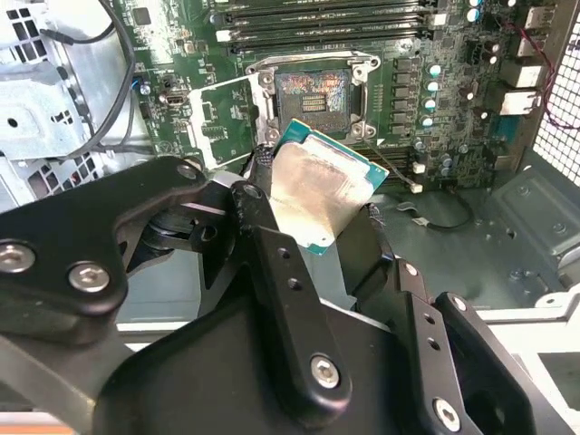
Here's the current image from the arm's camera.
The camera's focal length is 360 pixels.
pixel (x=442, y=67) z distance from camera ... 0.272m.
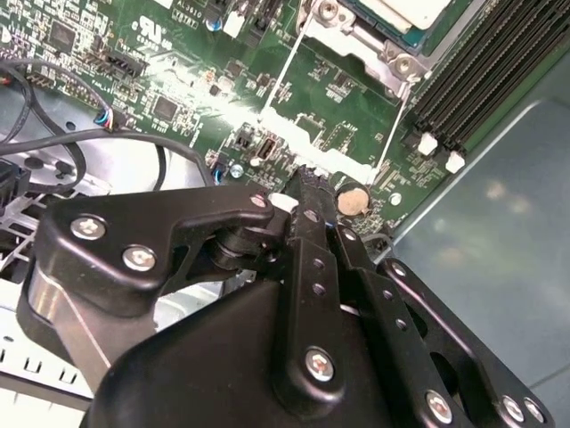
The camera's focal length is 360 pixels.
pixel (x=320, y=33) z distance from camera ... 0.164m.
